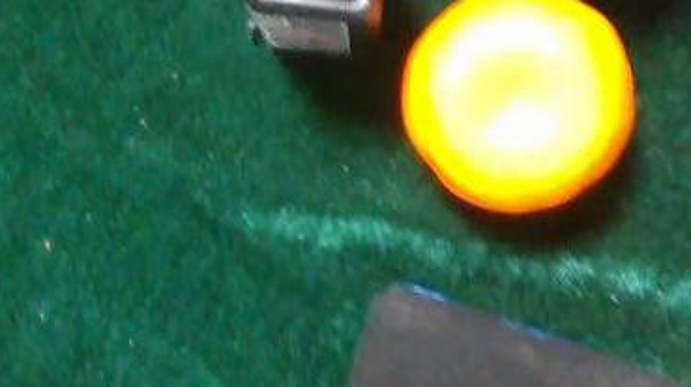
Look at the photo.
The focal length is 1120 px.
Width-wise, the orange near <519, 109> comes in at 7.3 centimeters.
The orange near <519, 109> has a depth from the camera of 35.5 centimeters.
